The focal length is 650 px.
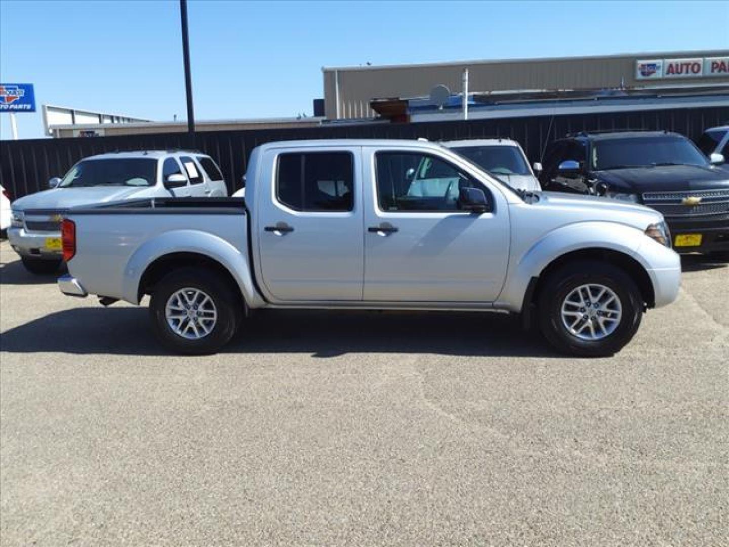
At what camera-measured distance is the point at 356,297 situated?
573cm

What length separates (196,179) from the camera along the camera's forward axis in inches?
453

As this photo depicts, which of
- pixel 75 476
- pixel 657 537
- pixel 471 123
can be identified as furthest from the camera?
pixel 471 123

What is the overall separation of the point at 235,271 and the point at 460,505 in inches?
124

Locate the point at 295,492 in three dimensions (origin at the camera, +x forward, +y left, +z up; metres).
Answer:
(3.46, 0.37, -1.17)

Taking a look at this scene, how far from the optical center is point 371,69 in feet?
100

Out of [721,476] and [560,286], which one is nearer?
[721,476]

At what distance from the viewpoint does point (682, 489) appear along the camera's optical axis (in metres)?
3.35

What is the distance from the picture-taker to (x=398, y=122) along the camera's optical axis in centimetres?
1661

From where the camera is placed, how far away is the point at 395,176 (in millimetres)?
5633

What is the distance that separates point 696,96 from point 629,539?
1605cm

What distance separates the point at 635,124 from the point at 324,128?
22.2 ft

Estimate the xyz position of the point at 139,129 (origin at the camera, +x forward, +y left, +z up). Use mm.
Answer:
(30281, 10547, 6750)

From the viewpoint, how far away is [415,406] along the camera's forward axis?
454cm

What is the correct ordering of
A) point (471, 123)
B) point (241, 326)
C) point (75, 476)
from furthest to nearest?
point (471, 123)
point (241, 326)
point (75, 476)

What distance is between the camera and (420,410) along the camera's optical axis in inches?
176

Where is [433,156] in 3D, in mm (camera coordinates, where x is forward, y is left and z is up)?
(5609, -596, 1013)

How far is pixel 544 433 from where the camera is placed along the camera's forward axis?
4.05 m

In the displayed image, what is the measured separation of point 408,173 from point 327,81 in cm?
2680

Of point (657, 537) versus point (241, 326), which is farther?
point (241, 326)

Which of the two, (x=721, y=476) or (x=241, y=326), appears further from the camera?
(x=241, y=326)

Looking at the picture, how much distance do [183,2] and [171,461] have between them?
13150mm

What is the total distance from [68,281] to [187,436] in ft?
8.40
